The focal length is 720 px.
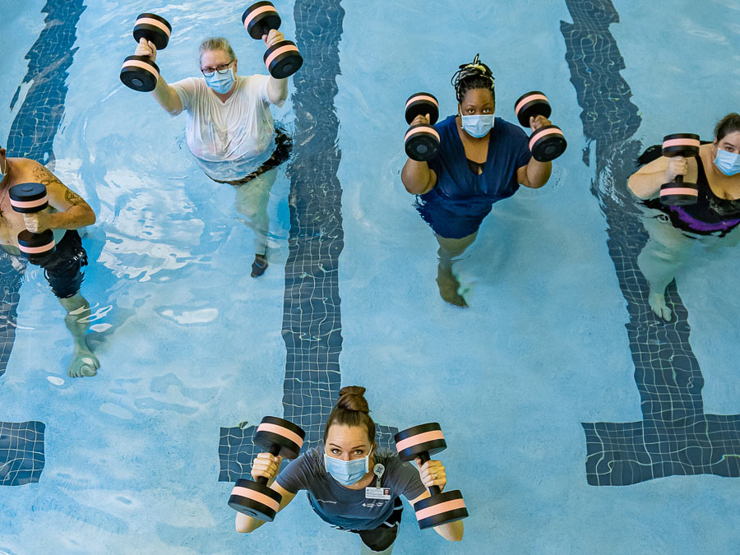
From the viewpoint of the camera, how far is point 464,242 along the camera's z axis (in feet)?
15.7

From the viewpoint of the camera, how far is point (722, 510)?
13.8 feet

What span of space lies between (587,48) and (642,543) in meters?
4.29

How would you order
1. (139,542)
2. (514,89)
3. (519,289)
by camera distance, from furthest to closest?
(514,89), (519,289), (139,542)

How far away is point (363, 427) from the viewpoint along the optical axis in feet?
9.59

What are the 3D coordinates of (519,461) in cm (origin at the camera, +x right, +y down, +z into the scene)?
(91, 112, 440)

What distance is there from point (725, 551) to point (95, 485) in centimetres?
366

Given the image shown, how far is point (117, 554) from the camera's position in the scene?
410 cm

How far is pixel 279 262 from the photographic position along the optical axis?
5.28 metres

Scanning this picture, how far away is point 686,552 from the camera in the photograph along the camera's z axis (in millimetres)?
4061

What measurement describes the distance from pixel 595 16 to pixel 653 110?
127 cm

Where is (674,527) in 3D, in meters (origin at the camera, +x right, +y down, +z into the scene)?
(1.74, 1.43, 4.14)

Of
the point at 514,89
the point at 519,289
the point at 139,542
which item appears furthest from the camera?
the point at 514,89

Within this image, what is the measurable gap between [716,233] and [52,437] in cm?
440

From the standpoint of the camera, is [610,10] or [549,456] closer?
[549,456]

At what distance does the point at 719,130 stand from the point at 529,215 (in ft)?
5.18

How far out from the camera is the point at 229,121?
4.69m

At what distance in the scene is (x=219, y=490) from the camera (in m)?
4.31

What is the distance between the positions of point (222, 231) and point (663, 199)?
3.10m

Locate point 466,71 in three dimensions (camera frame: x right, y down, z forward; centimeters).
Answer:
(54, -115, 404)

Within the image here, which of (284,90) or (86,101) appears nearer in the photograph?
(284,90)

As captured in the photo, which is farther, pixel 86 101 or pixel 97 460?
pixel 86 101

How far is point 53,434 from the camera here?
4556mm
